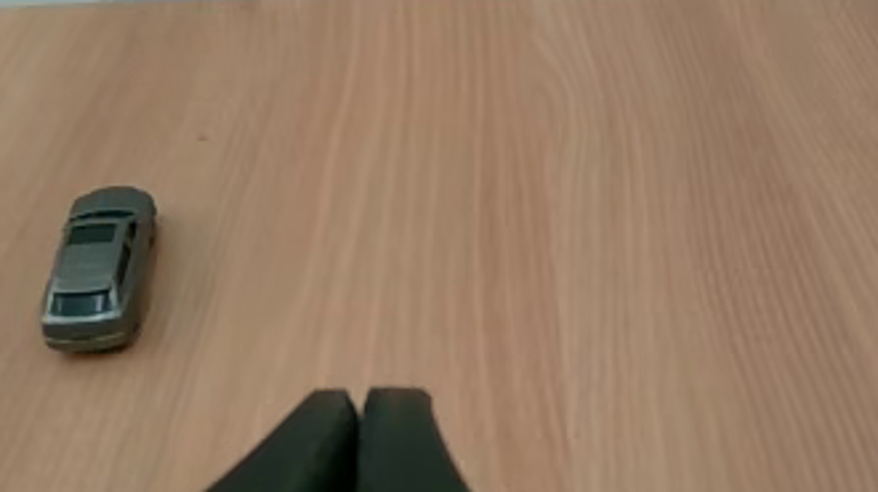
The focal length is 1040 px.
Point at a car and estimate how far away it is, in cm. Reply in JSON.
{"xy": [99, 269], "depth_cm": 30.3}
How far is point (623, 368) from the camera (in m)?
0.289
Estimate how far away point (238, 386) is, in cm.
29.1
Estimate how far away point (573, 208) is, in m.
0.347
